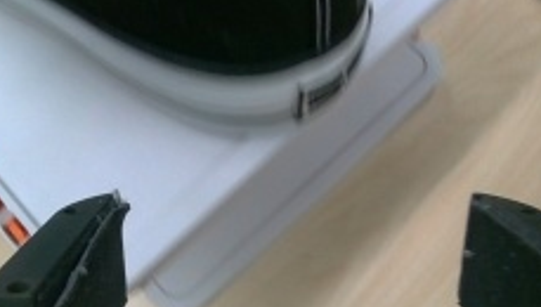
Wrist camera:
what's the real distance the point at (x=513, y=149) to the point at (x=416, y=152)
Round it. 6 centimetres
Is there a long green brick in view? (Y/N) N
